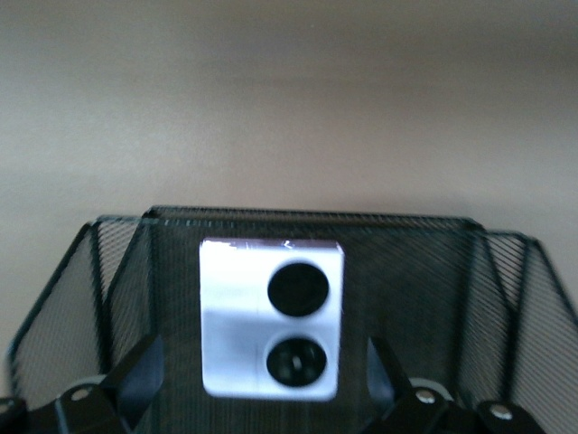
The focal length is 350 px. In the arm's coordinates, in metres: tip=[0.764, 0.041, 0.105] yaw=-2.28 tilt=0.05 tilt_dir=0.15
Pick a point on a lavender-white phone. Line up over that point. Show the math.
Lavender-white phone: at (272, 318)
Going straight down, the gripper lands at: (278, 298)
Gap right in the image ≈ -0.005 m
Gap up in the image ≈ -0.015 m
Image right, in the arm's axes = (cos(yaw), sin(yaw)) = (cos(-2.28), sin(-2.28)) = (-0.651, -0.759)
Image up, in the arm's axes = (-sin(yaw), cos(yaw)) = (0.759, -0.651)
Move = gap right * image right + gap up * image up = -0.005 * (-0.651, -0.759) + (-0.015) * (0.759, -0.651) = (-0.008, 0.014) m
Goal = tip + move = (0.764, 0.041) + (-0.008, 0.014) = (0.756, 0.055) m
Distance to move = sqrt((-0.008)^2 + 0.014^2) = 0.016 m
Lined up to begin with (within 0.02 m)? 0.016 < 0.02, so yes
